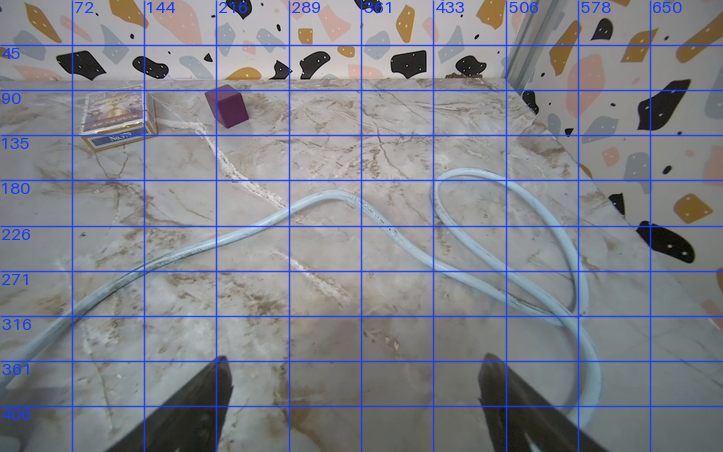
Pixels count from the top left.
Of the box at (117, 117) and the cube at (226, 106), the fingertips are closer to the cube.
